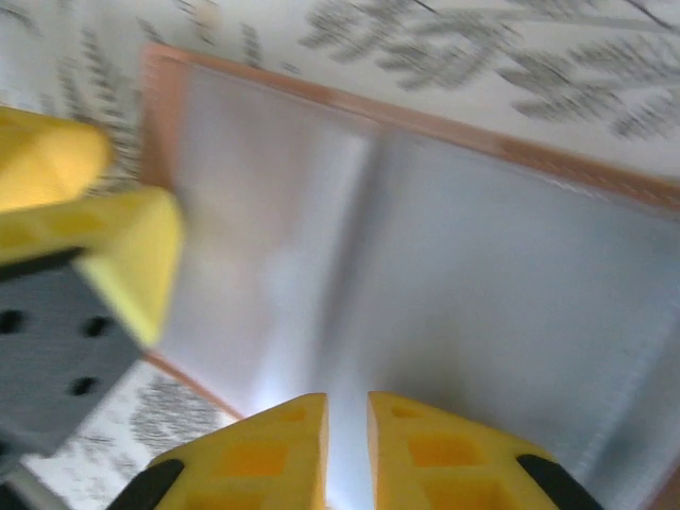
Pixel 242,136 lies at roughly 119 mm from the camera.
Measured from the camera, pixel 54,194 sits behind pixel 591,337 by 55 mm.
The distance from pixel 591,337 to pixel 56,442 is 126 mm.
